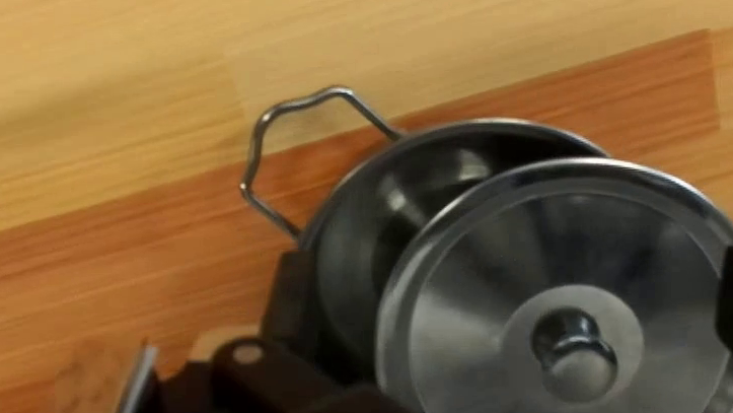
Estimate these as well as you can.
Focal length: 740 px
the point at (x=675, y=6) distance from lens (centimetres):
19.3
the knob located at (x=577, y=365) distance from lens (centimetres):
17.2
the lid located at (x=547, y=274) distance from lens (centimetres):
17.4
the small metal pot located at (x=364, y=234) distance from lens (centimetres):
19.6
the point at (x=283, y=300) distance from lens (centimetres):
13.3
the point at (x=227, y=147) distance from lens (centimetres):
20.2
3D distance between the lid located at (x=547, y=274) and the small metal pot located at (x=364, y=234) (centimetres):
4.9
